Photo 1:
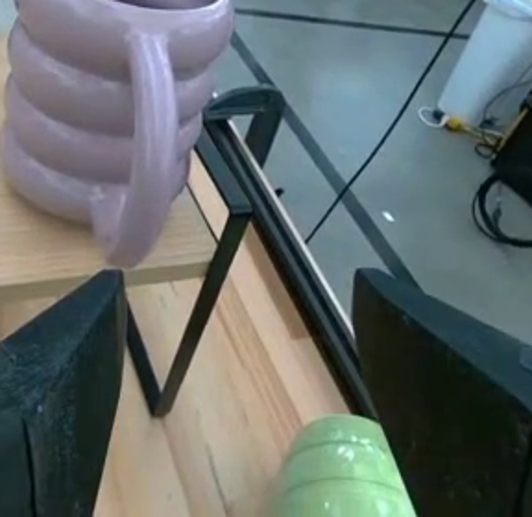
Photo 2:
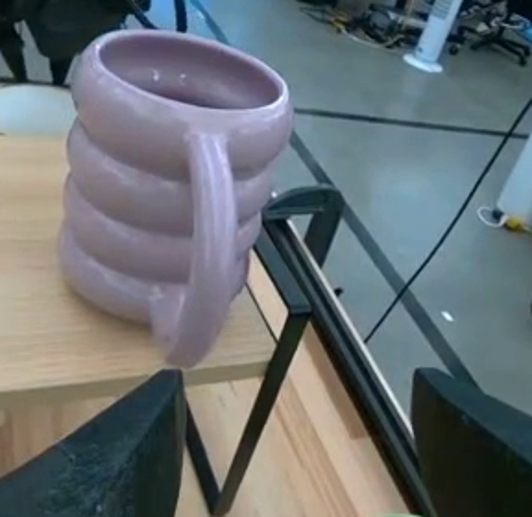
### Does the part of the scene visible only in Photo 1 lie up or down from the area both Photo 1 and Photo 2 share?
down

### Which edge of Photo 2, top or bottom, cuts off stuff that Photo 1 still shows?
bottom

